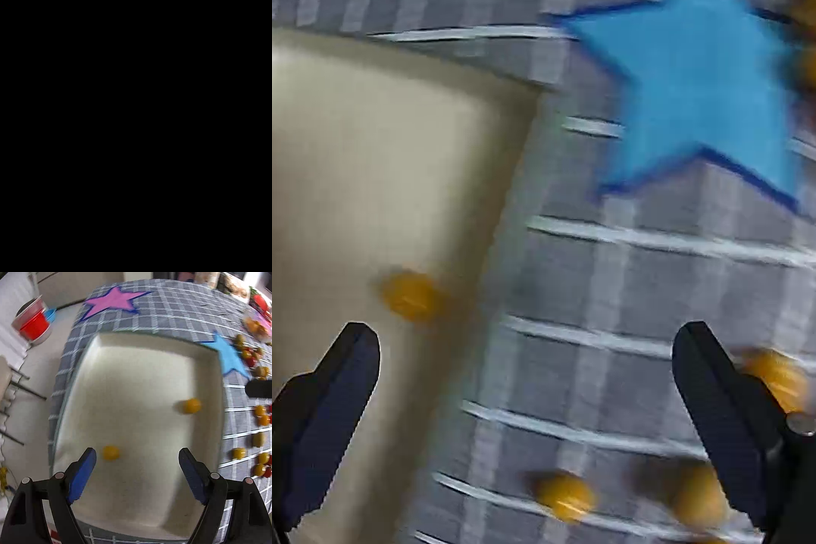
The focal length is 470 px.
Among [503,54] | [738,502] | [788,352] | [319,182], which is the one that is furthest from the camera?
[319,182]

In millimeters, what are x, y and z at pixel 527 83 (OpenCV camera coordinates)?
(-6, -69, 161)

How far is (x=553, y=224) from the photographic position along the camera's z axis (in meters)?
0.194

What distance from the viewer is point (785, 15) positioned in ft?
0.531

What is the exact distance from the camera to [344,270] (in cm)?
21.8

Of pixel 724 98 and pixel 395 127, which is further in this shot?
pixel 395 127

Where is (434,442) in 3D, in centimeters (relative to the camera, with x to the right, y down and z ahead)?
(-5.1, 8.3, 21.1)

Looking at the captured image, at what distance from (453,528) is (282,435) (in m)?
0.176

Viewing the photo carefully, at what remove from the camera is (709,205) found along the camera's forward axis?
17.7cm

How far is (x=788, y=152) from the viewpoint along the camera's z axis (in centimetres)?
16.7

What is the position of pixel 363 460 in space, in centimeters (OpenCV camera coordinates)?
(-9.3, 10.3, 22.1)

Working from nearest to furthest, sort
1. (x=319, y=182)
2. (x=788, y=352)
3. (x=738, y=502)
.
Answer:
1. (x=738, y=502)
2. (x=788, y=352)
3. (x=319, y=182)

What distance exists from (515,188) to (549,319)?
57 millimetres

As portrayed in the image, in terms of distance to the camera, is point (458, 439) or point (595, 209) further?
point (458, 439)

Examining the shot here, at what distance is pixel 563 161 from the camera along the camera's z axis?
0.628ft

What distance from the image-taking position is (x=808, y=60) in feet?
0.494

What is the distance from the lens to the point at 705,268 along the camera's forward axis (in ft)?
0.586

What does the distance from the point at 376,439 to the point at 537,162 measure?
15.9 centimetres

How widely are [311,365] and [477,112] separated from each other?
0.522 feet

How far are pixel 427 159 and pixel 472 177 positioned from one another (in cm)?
2.5

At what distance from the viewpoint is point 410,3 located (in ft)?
0.682

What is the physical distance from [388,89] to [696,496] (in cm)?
23.2

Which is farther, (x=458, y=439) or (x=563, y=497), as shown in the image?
(x=458, y=439)
